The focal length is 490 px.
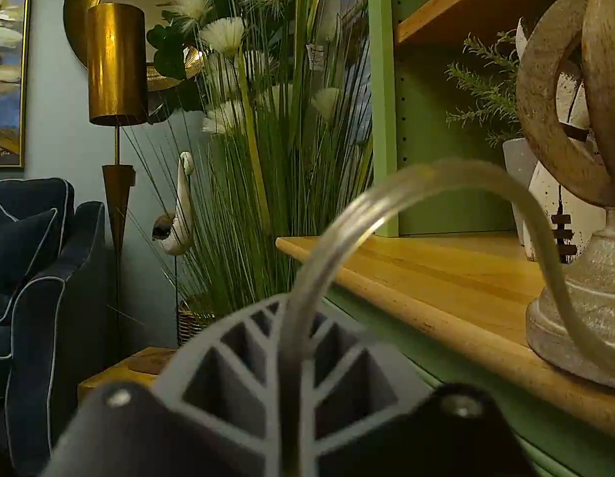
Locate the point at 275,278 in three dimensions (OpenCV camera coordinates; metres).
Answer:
(-0.079, 0.103, 1.211)

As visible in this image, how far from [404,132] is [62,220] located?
132.8cm

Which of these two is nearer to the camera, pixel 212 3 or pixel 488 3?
pixel 488 3

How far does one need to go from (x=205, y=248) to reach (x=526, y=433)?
1140 mm

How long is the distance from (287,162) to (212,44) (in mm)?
342

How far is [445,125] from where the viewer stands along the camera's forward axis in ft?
2.47

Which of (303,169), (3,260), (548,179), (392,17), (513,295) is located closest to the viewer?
(513,295)

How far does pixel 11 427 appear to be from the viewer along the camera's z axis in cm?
114.8

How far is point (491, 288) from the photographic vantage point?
34.0cm

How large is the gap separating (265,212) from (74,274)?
650 mm

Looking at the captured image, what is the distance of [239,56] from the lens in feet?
3.72

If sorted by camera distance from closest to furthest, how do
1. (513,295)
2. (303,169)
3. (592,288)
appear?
(592,288)
(513,295)
(303,169)

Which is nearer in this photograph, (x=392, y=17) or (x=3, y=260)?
(x=392, y=17)

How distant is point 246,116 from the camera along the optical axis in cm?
112.2

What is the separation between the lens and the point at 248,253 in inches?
48.95

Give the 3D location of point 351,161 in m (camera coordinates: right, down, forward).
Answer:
(0.118, -0.203, 1.286)

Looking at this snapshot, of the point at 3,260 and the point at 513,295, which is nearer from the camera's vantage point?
the point at 513,295

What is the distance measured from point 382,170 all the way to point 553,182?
1.061 ft

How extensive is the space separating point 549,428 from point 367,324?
24.1cm

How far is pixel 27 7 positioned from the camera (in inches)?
75.86

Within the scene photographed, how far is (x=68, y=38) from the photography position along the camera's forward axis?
200.0 centimetres

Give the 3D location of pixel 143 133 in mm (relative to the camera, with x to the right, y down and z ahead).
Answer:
(-764, -474, 2156)

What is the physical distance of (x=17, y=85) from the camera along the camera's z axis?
195.2 centimetres
